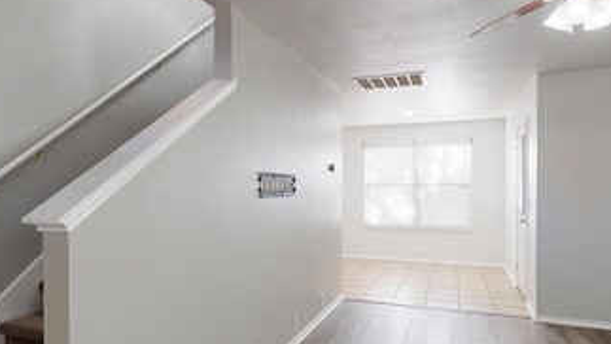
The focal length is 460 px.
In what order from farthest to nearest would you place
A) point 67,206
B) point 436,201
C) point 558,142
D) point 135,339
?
point 436,201
point 558,142
point 135,339
point 67,206

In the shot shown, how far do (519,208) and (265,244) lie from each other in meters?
4.26

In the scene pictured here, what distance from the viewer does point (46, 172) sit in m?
2.73

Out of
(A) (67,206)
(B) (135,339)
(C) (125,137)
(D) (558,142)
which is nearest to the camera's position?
(A) (67,206)

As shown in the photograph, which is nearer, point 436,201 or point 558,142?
point 558,142

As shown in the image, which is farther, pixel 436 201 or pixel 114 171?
pixel 436 201

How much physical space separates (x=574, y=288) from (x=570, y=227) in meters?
0.59

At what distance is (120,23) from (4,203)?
1.62m

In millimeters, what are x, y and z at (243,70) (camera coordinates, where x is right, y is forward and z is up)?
(-428, 2976, 651)

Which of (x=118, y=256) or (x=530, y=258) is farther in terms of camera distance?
(x=530, y=258)

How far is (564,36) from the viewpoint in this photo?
3.64 metres

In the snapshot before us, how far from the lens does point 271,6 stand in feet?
9.23

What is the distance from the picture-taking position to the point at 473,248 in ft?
26.4

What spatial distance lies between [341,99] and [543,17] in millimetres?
2584

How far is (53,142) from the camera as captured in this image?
275 cm

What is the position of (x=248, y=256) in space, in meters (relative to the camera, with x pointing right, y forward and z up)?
(-0.40, 3.00, -0.57)

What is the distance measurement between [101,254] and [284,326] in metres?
2.23

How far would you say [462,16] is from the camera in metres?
3.07

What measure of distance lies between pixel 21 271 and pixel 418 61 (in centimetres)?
351

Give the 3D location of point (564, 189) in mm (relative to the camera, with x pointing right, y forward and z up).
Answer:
(2479, 4733, -192)

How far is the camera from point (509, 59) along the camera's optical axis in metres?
4.23

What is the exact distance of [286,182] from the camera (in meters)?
3.59

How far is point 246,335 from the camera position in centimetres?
296
